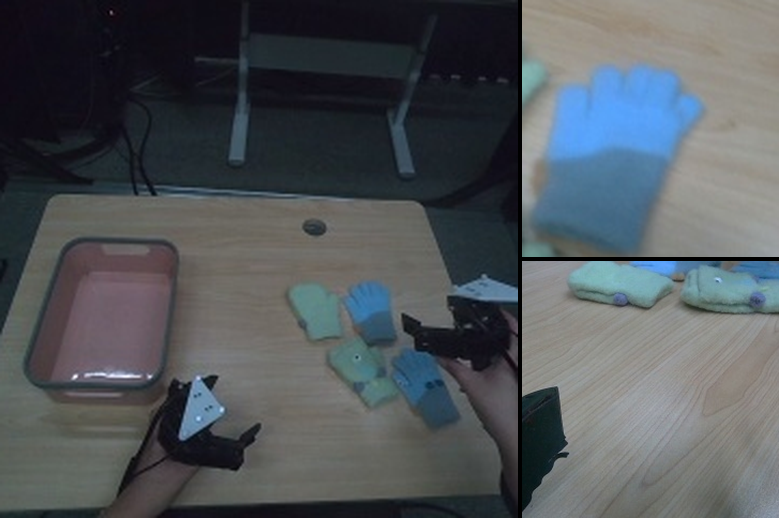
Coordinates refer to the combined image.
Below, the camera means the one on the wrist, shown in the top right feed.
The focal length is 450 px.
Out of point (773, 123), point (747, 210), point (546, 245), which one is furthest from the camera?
point (773, 123)

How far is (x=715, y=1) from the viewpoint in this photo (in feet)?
1.192

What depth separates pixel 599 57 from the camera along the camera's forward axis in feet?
1.029

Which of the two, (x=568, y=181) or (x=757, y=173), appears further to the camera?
(x=757, y=173)

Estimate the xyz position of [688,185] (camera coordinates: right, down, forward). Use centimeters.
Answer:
(2.1, 3.3, 26.6)

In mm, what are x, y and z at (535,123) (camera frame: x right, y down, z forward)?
(-72, -3, 275)

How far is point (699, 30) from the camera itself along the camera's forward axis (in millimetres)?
341

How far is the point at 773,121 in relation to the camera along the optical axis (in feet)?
0.991

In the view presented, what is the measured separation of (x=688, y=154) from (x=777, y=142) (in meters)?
0.058

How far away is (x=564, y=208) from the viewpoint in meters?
0.225

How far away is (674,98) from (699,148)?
1.37 inches

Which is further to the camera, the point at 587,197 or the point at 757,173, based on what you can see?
the point at 757,173

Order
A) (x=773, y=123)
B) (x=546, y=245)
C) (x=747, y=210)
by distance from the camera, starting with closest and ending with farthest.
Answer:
(x=546, y=245) < (x=747, y=210) < (x=773, y=123)

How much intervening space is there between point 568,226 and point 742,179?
110mm

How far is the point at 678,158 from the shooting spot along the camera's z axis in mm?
275

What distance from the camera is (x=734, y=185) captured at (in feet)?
0.887

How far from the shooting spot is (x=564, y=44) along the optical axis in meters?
0.316

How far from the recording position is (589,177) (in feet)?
0.790

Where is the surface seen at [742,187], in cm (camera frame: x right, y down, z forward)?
(5.2, 3.4, 27.0)

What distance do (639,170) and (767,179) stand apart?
0.260 ft

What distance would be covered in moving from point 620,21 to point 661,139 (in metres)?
0.114

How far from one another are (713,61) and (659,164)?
104 millimetres

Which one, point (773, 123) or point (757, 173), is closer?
point (757, 173)
